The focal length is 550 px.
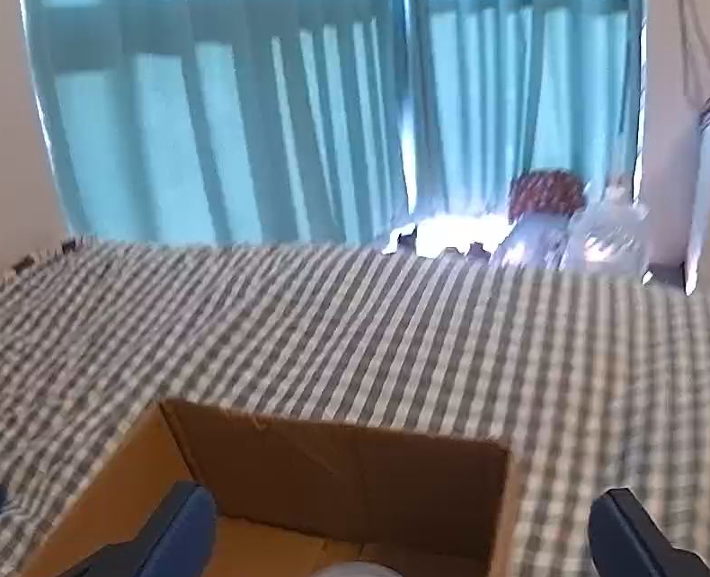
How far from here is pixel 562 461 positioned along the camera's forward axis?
35.4 cm

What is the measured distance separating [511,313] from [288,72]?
3.742ft

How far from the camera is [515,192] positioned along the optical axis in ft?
6.870

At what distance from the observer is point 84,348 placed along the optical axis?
1.866 ft

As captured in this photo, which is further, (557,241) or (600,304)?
(557,241)

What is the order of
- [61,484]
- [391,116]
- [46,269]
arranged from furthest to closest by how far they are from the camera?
[391,116], [46,269], [61,484]

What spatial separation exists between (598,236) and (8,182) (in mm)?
1386

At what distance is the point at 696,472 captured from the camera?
0.300 m

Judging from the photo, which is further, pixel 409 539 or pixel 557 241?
pixel 557 241

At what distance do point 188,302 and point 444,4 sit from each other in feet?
5.980

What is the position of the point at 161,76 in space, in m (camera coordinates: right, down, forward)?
(-0.405, -0.443, 1.047)

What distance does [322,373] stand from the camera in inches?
18.57

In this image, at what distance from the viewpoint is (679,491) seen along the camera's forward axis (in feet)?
0.964

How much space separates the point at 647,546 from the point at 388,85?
2.098m

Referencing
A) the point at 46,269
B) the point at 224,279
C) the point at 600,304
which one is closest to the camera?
the point at 600,304

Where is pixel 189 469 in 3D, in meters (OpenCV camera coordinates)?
(-0.112, 0.118, 0.343)

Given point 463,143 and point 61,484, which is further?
point 463,143

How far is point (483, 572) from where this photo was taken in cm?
29.0

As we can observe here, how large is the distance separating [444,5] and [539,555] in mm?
2107

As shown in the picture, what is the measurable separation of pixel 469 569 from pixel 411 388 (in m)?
0.169

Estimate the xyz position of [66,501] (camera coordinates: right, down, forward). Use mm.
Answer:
(-230, 159, 371)

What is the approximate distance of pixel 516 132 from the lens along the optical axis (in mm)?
2104

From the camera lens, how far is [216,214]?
48.66 inches
